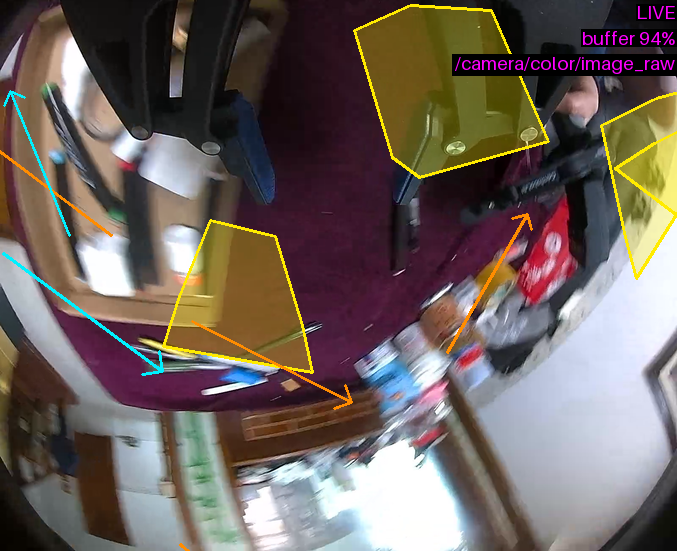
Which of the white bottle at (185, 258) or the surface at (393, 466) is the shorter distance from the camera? the white bottle at (185, 258)
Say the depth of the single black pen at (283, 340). approx. 38.0 cm
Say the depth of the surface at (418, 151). approx. 8.1 cm
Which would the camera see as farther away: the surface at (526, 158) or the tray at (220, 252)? the surface at (526, 158)
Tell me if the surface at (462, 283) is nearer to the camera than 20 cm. no
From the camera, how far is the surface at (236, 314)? approx. 31.6 cm
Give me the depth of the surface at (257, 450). approx. 86.5 cm
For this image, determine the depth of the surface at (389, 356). approx. 49.7 cm
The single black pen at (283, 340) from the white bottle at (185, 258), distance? approx. 22.1 cm
